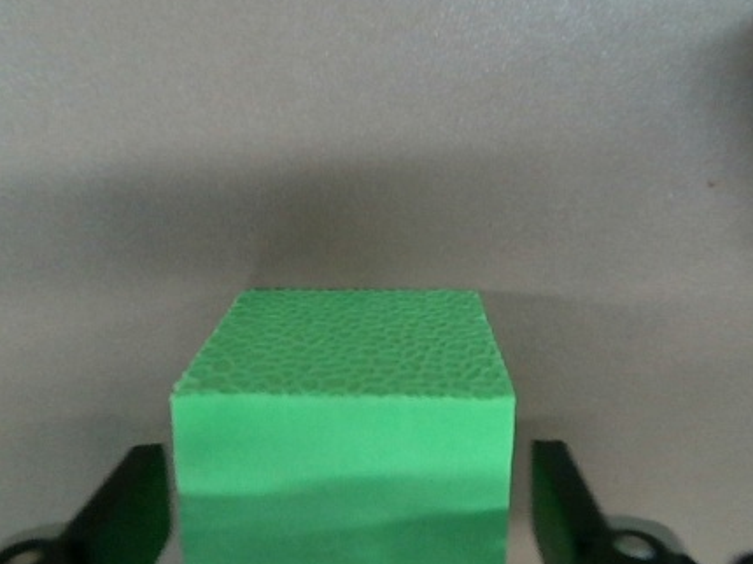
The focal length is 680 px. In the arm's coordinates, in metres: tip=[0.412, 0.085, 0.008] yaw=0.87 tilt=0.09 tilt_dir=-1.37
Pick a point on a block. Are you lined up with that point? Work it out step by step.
Block: at (340, 458)
Going straight down, the gripper lands at: (350, 461)
Gap right in the picture ≈ 0.003 m
Gap up in the picture ≈ 0.027 m
Picture right, in the arm's axes = (cos(yaw), sin(yaw)) = (cos(0.87), sin(0.87)) = (0.645, 0.764)
Picture up, in the arm's axes = (-sin(yaw), cos(yaw)) = (-0.764, 0.645)
Move = gap right · picture right + gap up · picture up = 0.003 · (0.645, 0.764) + 0.027 · (-0.764, 0.645) = (-0.019, 0.020) m
New position = tip + move = (0.412, 0.085) + (-0.019, 0.020) = (0.393, 0.105) m
Distance to move = √((-0.019)² + 0.020²) = 0.028 m
Lined up (within 0.02 m)? 0.028 ≥ 0.02, so no
